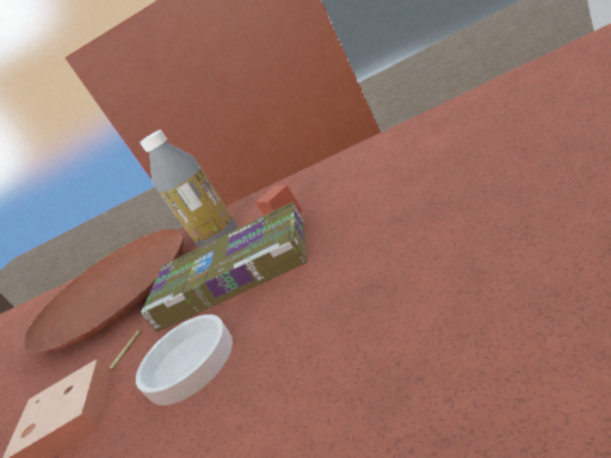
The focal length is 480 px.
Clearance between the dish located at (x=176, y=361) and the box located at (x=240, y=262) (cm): 3.7
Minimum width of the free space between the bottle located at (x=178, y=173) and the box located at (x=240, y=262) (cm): 5.2
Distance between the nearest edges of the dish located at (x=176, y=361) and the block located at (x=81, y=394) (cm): 4.8
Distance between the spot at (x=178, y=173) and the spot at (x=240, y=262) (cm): 17.6
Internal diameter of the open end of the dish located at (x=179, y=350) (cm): 7.9
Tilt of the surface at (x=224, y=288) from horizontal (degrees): 90
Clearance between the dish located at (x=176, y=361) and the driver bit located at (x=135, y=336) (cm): 6.8
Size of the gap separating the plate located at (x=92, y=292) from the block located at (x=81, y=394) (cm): 8.0
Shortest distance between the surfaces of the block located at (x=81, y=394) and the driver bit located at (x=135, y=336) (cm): 0.5
